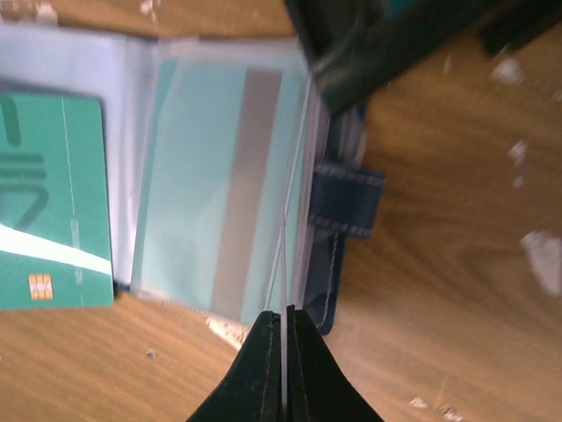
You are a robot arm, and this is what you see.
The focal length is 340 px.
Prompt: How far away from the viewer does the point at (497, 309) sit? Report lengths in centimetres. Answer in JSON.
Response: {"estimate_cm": 11.9}

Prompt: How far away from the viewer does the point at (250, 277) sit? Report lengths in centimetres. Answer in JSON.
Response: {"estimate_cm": 11.7}

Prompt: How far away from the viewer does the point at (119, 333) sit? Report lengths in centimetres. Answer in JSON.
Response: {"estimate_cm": 15.3}

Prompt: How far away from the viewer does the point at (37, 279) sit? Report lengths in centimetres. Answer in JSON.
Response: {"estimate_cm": 14.2}

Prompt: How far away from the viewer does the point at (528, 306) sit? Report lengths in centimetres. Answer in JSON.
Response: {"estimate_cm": 11.7}

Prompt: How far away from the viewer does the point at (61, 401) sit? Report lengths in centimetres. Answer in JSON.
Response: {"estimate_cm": 16.4}

